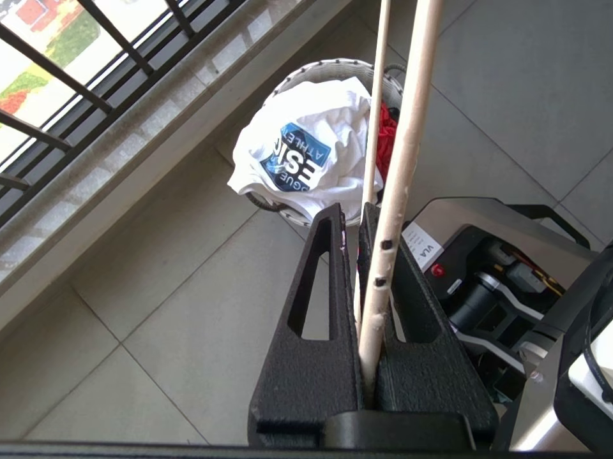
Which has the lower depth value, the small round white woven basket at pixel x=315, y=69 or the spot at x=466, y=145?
The small round white woven basket at pixel x=315, y=69.
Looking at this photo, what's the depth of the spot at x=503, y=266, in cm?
~102.0 cm.
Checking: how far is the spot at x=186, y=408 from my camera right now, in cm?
~119.7 cm.
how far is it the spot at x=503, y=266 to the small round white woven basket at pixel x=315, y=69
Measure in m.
~0.652 m.
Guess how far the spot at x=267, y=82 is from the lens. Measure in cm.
~121.2 cm.
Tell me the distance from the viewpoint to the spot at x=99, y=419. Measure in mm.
~1201 mm.
